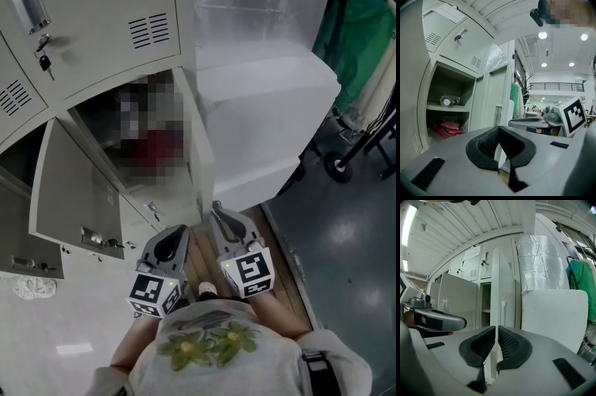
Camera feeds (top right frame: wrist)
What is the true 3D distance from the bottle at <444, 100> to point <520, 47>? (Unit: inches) 180.2 in
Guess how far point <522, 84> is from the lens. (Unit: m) 3.856 m
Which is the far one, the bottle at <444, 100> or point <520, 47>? point <520, 47>
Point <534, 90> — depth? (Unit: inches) 205.7 in
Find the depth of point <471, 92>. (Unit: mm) 402 mm
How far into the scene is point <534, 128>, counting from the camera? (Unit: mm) 103 mm
